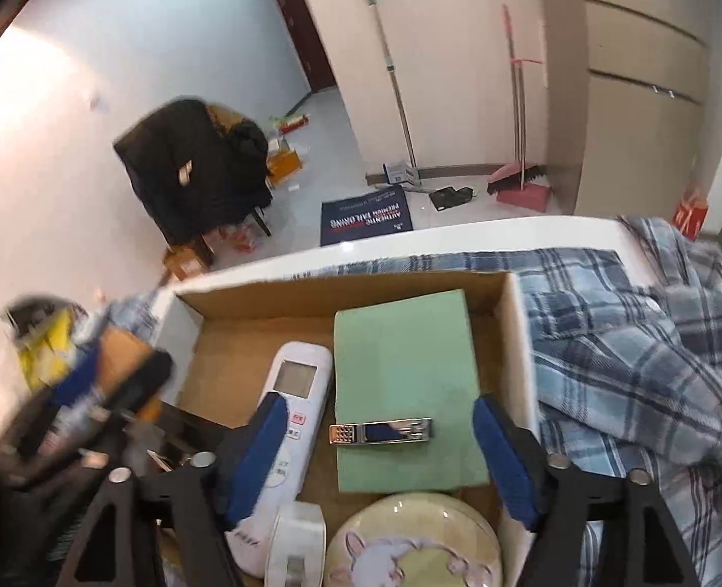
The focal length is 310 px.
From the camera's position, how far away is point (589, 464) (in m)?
0.112

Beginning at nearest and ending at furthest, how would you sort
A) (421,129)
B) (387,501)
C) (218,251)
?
1. (387,501)
2. (421,129)
3. (218,251)

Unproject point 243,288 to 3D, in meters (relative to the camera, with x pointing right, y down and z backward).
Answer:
(-0.078, -0.004, -0.197)

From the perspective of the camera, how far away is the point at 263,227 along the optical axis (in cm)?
159.9

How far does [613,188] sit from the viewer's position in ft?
2.718

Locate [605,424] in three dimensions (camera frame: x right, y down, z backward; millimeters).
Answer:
(132, 69, -119)

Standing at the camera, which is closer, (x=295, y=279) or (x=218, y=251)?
(x=295, y=279)

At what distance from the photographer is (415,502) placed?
0.094 m

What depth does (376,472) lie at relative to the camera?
0.122 metres

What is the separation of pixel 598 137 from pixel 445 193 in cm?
79.1

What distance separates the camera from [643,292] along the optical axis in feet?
0.483

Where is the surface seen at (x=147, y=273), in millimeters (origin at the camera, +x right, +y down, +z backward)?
(-1293, -141, -1572)

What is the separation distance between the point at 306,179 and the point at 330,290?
190.8 cm

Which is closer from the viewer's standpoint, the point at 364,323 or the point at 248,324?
the point at 364,323

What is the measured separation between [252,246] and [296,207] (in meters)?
0.350

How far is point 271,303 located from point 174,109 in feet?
4.179

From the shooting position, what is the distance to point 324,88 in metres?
3.452

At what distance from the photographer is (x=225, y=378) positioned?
0.666 ft

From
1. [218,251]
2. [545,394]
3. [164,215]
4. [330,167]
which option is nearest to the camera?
[545,394]

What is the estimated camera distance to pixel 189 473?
6.4 centimetres

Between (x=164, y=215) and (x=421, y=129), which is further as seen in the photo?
(x=421, y=129)

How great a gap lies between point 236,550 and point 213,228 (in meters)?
1.410

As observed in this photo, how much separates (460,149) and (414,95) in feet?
1.162
